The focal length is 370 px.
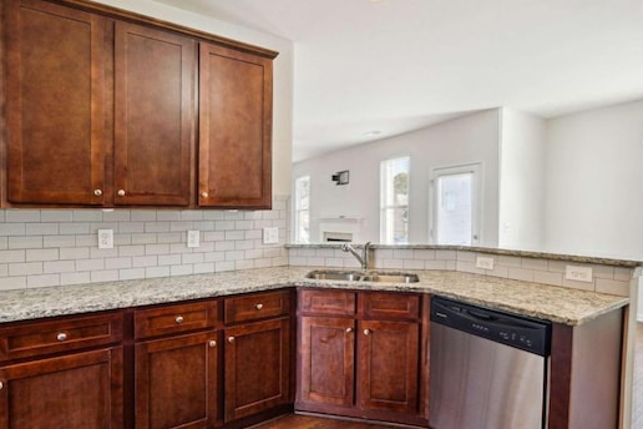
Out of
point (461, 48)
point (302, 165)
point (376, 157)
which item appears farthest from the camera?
point (302, 165)

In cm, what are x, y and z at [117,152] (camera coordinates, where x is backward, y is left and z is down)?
(-198, 108, -33)

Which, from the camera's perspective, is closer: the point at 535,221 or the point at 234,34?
the point at 234,34

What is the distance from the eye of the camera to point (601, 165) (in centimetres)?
473

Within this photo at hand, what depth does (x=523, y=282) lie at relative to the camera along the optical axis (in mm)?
2271

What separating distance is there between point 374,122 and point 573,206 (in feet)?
9.60

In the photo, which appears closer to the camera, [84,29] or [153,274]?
[84,29]

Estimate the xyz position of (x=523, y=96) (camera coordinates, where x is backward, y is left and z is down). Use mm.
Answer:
(-4257, -2299, -1331)

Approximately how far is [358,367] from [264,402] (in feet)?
1.99

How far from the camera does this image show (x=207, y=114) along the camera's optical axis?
7.39ft

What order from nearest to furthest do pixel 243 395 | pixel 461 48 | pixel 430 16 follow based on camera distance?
1. pixel 243 395
2. pixel 430 16
3. pixel 461 48

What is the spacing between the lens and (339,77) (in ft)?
12.2

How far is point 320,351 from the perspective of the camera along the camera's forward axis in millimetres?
2289

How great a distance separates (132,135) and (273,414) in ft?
6.08

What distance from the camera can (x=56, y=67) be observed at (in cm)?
185

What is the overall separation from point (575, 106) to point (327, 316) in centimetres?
441

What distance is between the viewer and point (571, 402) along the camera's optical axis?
152cm

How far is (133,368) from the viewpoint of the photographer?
71.4 inches

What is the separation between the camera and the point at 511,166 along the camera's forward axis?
15.6ft

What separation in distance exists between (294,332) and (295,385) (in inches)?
13.9

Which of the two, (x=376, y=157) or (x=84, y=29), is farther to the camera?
(x=376, y=157)

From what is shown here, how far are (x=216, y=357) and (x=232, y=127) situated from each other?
1.37 meters

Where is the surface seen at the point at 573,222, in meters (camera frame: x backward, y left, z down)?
(-4.96, -3.38, 0.11)
